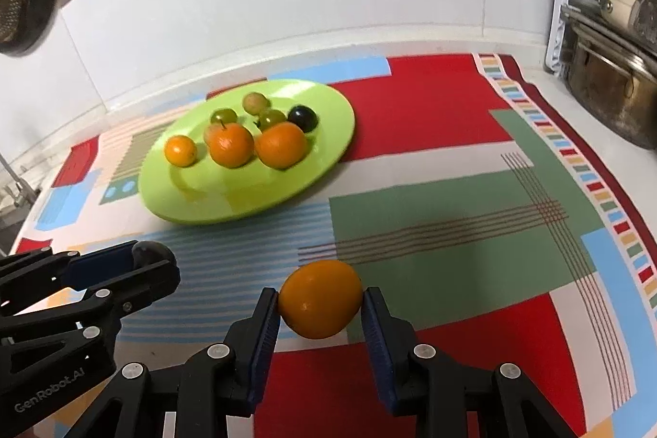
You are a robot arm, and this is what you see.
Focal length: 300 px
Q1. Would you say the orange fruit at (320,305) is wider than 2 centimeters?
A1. Yes

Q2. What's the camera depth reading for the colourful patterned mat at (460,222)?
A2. About 18.5 centimeters

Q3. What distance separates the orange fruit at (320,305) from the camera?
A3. About 10.5 centimeters

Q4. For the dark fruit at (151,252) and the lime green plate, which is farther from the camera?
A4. The lime green plate

